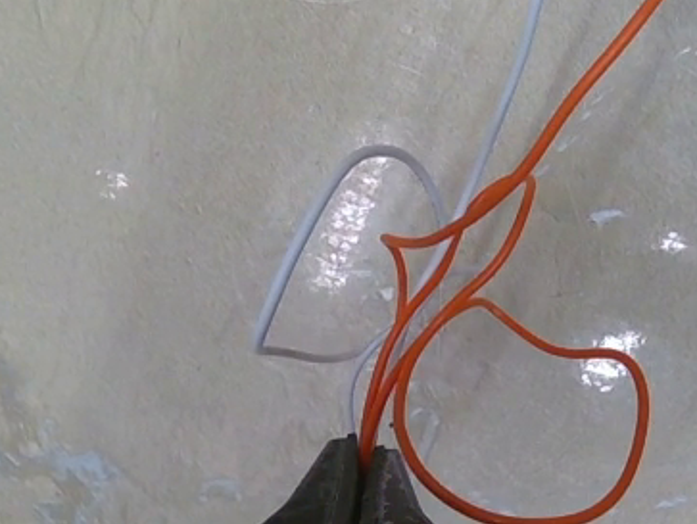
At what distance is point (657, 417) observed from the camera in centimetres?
19.0

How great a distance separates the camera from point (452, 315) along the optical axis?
7.74 inches

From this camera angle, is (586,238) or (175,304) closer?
(586,238)

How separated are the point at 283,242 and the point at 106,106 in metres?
0.058

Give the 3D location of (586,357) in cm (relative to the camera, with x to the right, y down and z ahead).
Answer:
(6.2, 2.5, 19.1)

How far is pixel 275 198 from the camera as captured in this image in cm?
20.1

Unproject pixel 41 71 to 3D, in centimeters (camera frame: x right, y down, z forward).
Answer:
(-8.0, -4.9, 20.8)

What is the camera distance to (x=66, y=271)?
22.0 cm

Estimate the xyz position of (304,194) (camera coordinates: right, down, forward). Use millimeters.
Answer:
(-11, -17, 199)

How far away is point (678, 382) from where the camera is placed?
187 millimetres

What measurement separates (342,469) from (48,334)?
136 millimetres

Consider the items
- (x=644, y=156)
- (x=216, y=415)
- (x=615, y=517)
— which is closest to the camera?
(x=644, y=156)

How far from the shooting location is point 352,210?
0.645ft

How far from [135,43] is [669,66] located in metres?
0.131

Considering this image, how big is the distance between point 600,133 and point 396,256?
2.31 inches

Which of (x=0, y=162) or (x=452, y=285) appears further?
(x=0, y=162)

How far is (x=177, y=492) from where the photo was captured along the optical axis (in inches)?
9.04

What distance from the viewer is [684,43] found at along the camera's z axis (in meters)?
0.170

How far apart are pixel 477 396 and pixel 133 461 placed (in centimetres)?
10.8

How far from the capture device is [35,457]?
0.783 feet

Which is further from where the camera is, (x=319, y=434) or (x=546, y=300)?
(x=319, y=434)

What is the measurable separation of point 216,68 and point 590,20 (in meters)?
0.092

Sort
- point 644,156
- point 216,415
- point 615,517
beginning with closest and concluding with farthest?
point 644,156 < point 615,517 < point 216,415
